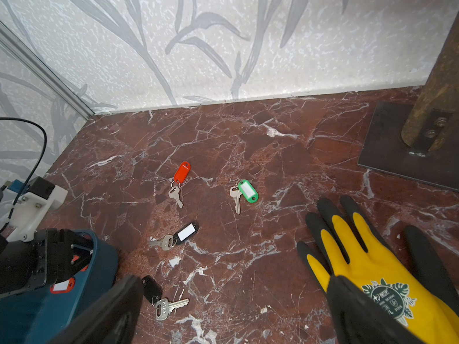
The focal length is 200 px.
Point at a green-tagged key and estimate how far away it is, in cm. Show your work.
Location: (249, 192)
Edge pixels: (240, 180), (255, 201)
Apparent span = √((255 − 240)² + (201 − 180)²) = 26 px
True span ≈ 4.7 cm
Distance = focal length × true span ÷ apparent span = 200 × 4.7 ÷ 26 = 36.2 cm
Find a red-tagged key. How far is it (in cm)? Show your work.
Location: (183, 171)
Edge pixels: (177, 181), (188, 162)
Apparent span = √((188 − 177)² + (181 − 162)²) = 22 px
True span ≈ 4.4 cm
Distance = focal length × true span ÷ apparent span = 200 × 4.4 ÷ 22 = 40.0 cm
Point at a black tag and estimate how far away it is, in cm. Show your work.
Location: (191, 228)
Edge pixels: (174, 241), (197, 224)
Apparent span = √((197 − 174)² + (241 − 224)²) = 29 px
True span ≈ 4.8 cm
Distance = focal length × true span ÷ apparent span = 200 × 4.8 ÷ 29 = 33.1 cm
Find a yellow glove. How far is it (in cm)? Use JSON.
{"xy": [363, 261], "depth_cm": 22.9}
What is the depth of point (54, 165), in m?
0.603
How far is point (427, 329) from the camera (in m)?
0.184
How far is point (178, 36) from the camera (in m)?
0.450
